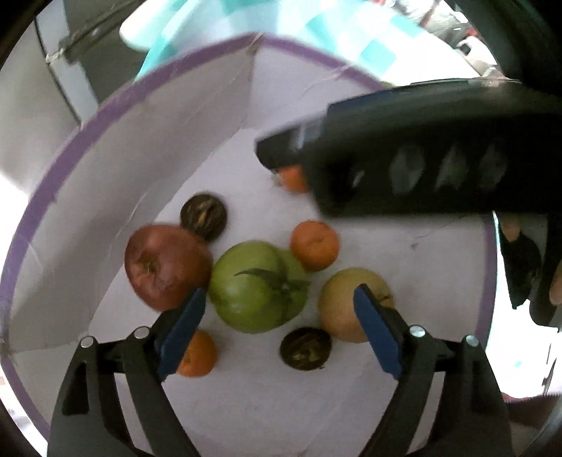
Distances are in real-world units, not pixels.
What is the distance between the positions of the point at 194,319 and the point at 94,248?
0.329ft

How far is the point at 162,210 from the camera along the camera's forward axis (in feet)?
0.592

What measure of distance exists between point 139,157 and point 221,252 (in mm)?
104

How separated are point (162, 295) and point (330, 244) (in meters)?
0.130

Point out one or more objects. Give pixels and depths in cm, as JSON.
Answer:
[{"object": "yellow apple", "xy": [346, 302], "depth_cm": 14.4}, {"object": "red apple", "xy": [165, 267], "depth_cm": 12.1}, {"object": "green tomato", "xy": [258, 285], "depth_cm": 12.1}]

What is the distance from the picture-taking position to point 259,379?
156mm

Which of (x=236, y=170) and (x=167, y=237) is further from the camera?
(x=236, y=170)

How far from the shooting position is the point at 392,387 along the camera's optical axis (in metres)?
0.131

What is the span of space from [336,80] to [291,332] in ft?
0.694

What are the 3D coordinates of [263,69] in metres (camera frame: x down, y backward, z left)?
(-0.146, -0.155, 0.016)

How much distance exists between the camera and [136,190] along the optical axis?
13.6 centimetres

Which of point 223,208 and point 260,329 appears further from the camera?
point 223,208

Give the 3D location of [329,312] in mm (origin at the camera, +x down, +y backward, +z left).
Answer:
(60, -151, -36)

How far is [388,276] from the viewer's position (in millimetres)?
206

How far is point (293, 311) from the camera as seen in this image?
13.8 cm

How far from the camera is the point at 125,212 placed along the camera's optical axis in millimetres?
137

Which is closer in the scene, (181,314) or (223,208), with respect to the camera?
(181,314)

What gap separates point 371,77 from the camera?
0.129 m
